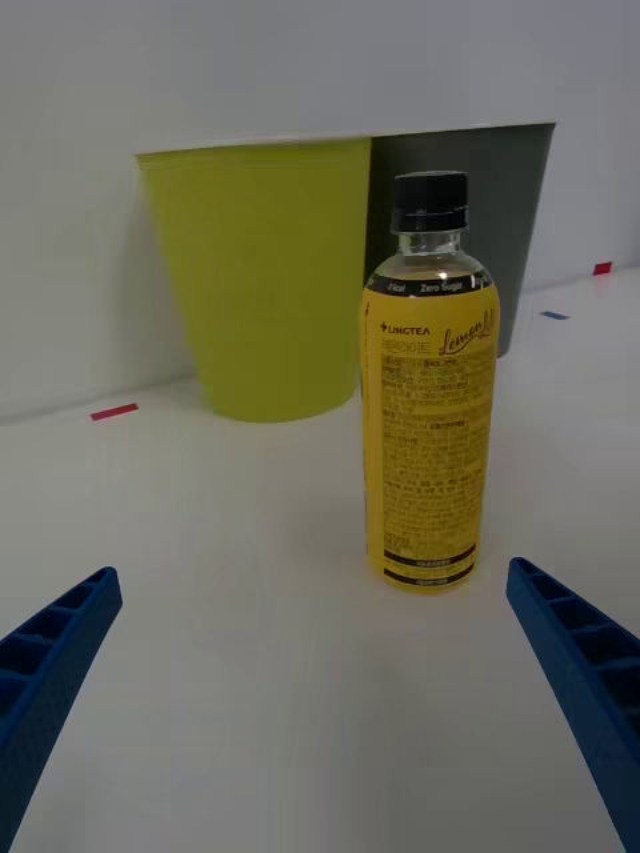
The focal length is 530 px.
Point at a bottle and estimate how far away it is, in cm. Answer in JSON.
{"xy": [428, 400], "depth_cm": 22.9}
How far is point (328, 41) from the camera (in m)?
0.525
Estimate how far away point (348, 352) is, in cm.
48.7
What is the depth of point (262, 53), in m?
0.499
